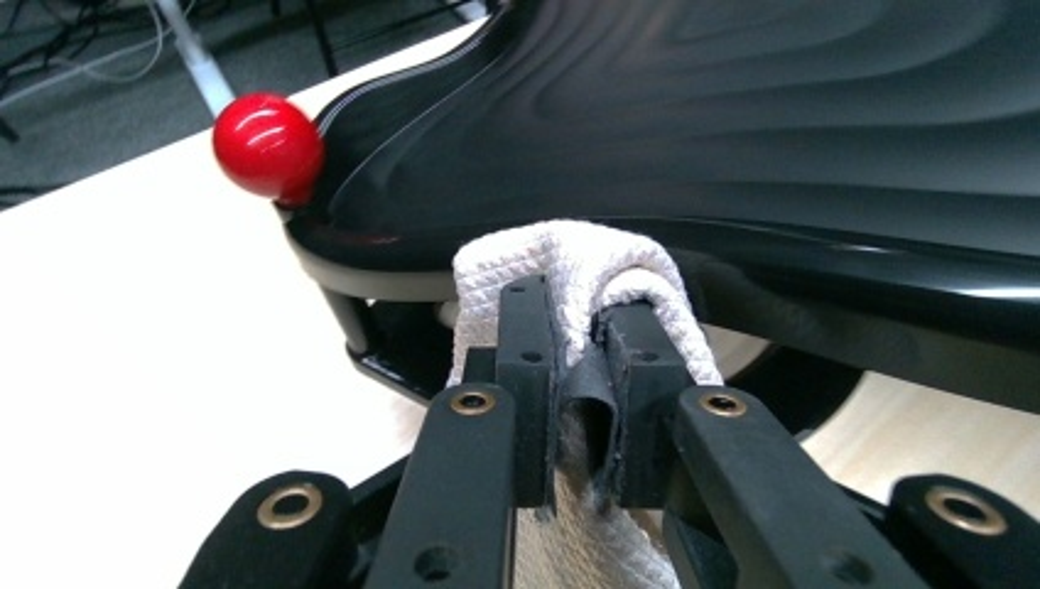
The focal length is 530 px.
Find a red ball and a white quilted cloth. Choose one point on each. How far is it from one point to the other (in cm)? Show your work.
Red ball: pixel (268, 148), depth ≈ 15.4 cm
White quilted cloth: pixel (604, 266), depth ≈ 9.8 cm
Difference across the image ≈ 9.6 cm
Depth difference = 15.4 − 9.8 = 5.6 cm
Straight-line distance = √(difference across the image² + depth difference²) = √(9.6² + 5.6²) = 11.1 cm
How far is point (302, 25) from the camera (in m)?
1.547
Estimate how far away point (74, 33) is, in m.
1.535
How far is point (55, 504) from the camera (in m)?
0.236
